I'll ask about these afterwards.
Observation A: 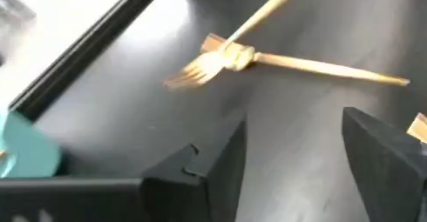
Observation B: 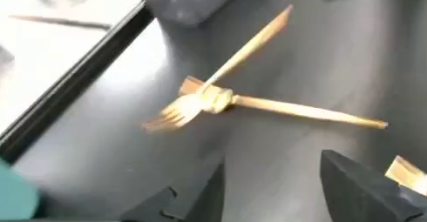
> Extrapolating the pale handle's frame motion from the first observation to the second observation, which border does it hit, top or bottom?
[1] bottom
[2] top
1
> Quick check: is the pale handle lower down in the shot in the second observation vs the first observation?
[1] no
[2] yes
2
